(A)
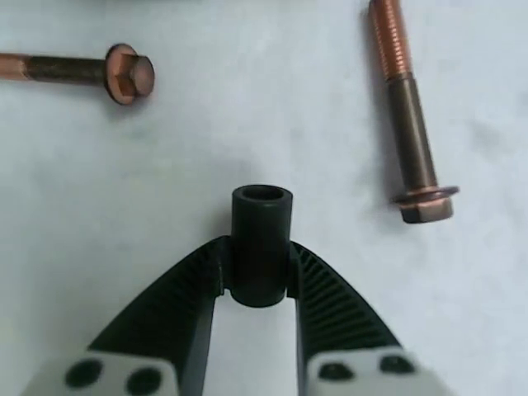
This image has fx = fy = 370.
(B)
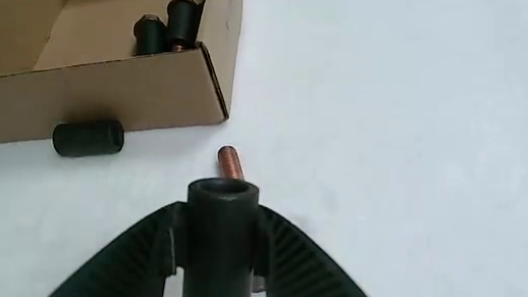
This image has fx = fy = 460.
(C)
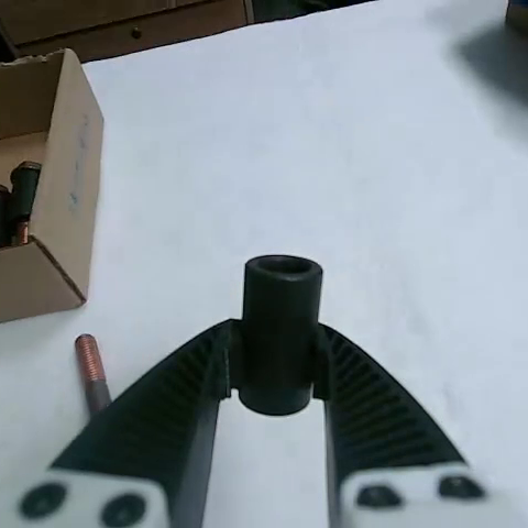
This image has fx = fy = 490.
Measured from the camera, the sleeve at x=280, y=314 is 0.125 m away.
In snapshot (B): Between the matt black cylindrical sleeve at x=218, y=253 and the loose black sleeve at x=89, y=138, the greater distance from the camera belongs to the loose black sleeve.
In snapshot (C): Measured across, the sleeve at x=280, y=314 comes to 0.024 m.
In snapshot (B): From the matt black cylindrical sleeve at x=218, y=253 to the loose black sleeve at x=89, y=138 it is 0.145 m.
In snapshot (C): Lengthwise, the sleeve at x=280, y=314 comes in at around 0.043 m.
